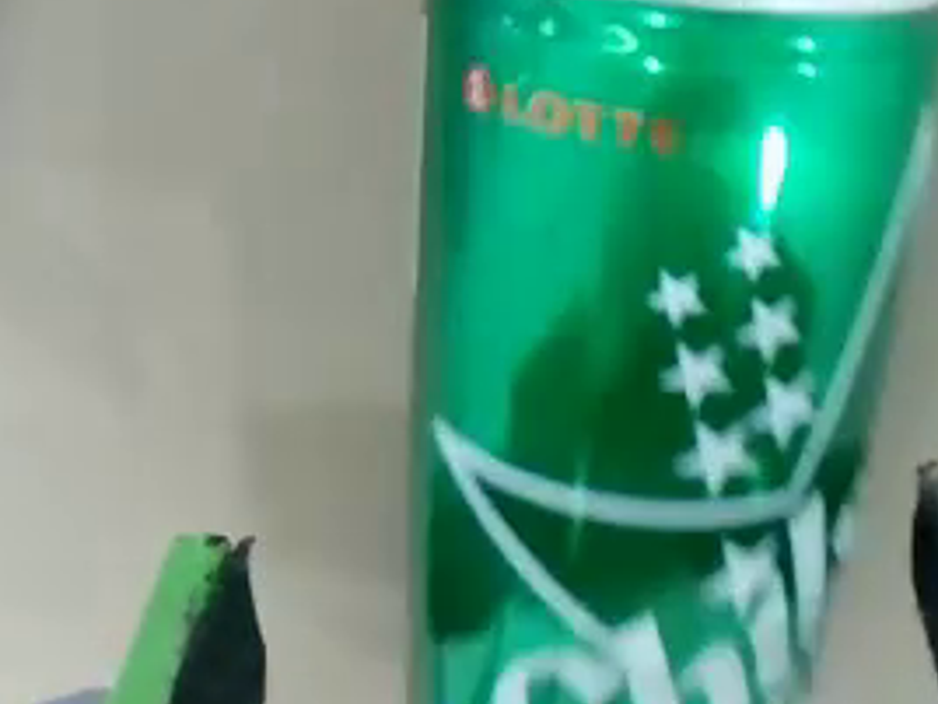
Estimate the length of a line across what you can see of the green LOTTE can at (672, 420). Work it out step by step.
Physical span ~ 4.6 cm
Edges: (414, 388), (865, 444)
Span in the image = sqrt((865 - 414)**2 + (444 - 388)**2) = 454 px
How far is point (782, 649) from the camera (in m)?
0.128
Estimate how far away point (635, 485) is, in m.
0.114
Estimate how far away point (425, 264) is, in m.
0.123
